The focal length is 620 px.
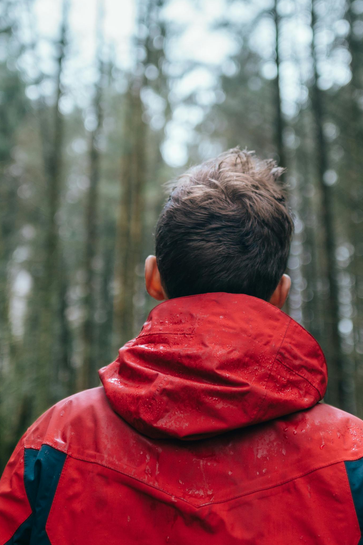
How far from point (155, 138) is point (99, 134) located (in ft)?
10.9

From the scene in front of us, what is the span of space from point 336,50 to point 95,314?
11573mm

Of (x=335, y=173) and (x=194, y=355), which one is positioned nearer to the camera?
(x=194, y=355)

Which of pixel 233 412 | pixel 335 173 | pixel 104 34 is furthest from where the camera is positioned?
pixel 335 173

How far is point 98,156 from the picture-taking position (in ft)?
39.7

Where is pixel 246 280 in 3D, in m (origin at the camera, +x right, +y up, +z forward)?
(0.14, -0.01, 1.36)

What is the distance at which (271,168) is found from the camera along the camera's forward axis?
5.13 ft

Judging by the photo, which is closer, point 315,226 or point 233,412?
point 233,412

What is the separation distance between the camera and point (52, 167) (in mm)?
9350

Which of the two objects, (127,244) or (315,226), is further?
(315,226)

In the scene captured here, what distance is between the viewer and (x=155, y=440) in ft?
4.25

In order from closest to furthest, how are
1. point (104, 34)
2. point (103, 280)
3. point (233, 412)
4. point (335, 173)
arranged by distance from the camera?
point (233, 412), point (104, 34), point (335, 173), point (103, 280)

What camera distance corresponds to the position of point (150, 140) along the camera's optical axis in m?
15.2

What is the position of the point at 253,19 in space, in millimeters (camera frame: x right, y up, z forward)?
(1466, 5202, 12053)

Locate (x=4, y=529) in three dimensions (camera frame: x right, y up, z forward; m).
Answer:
(-0.34, -0.48, 1.31)

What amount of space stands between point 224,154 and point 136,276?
32.6ft

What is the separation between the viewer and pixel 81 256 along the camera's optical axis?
671 inches

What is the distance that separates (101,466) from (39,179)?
1477 cm

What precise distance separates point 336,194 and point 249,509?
42.5 ft

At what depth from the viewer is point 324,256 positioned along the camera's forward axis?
447 inches

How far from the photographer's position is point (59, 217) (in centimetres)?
1345

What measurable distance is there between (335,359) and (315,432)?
10280mm

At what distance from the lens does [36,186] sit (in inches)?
619
